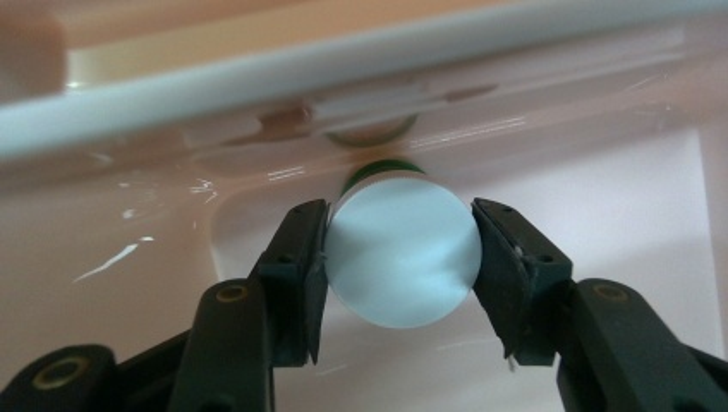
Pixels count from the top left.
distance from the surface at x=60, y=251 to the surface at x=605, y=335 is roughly 18.3 cm
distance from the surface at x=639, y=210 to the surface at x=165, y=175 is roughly 19.3 cm
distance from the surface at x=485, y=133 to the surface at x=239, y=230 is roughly 10.5 cm
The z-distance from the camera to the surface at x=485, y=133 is 14.8 cm.
